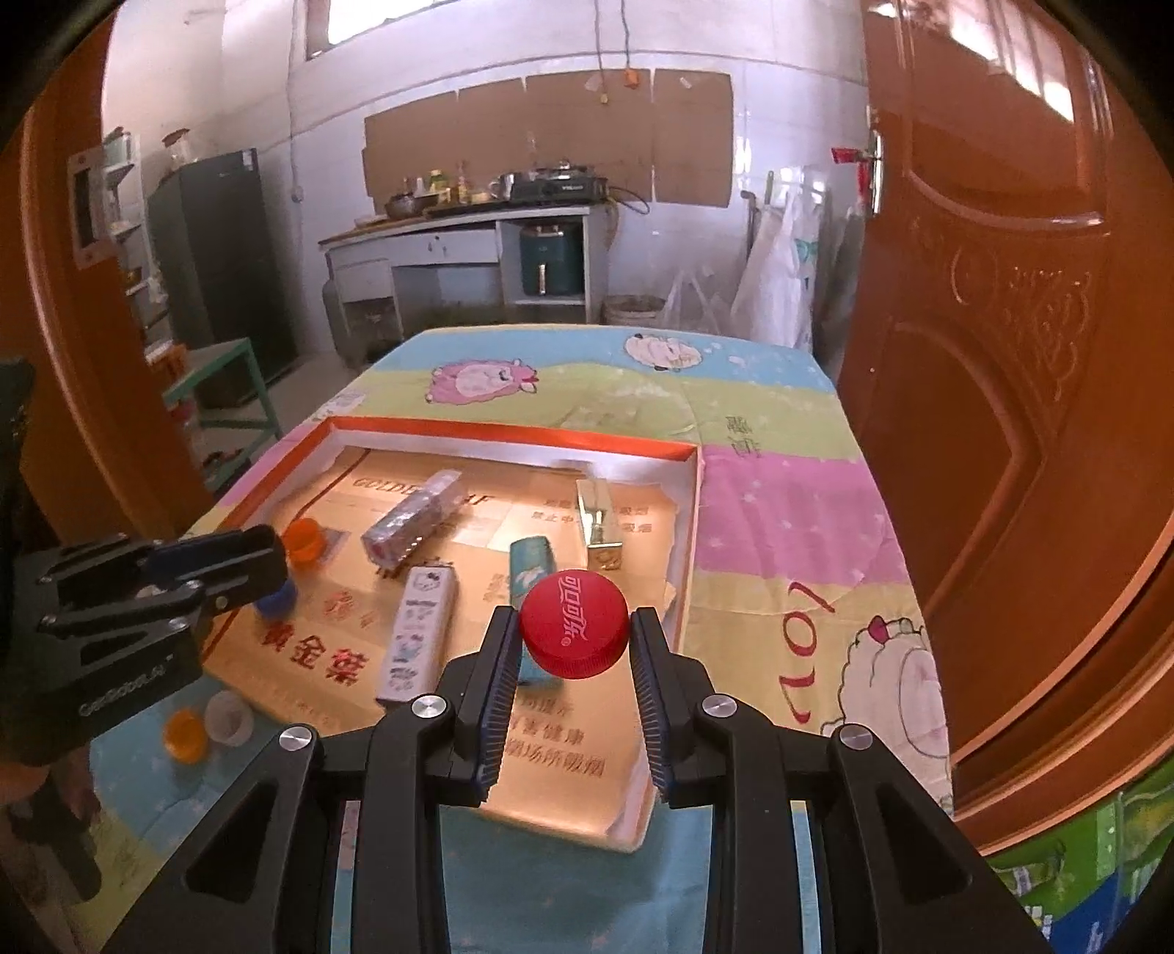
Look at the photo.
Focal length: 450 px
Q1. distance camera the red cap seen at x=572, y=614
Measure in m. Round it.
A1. Roughly 0.12 meters.

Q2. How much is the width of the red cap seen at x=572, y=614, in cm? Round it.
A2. Roughly 3 centimeters.

